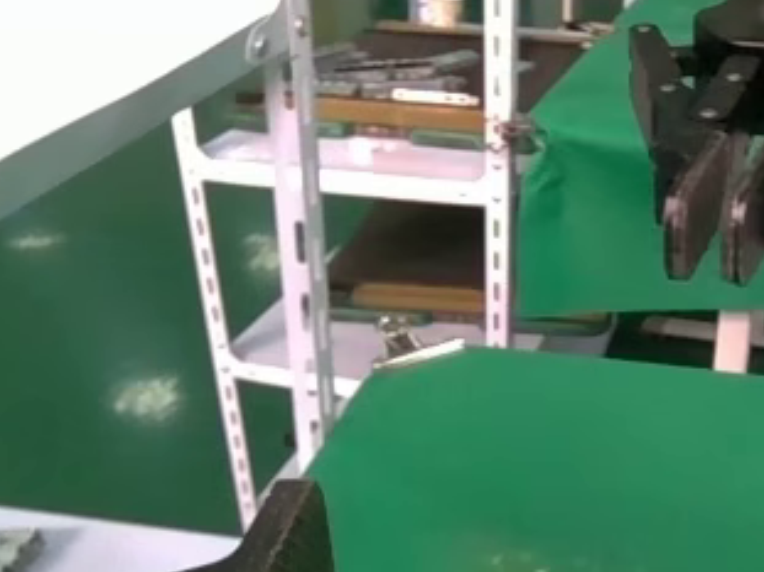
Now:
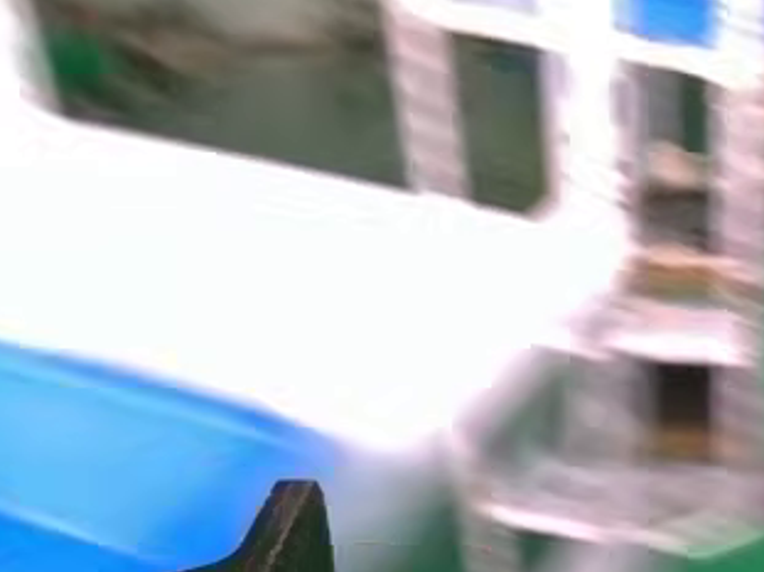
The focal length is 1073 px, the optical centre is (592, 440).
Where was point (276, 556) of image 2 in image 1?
on the gripper
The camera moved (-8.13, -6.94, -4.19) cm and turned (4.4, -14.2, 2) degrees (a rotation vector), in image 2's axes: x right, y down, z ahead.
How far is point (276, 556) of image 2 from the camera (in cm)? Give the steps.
In image 1: it moves with the camera, so can't triangulate
Depth by eye ≈ 13.2 cm
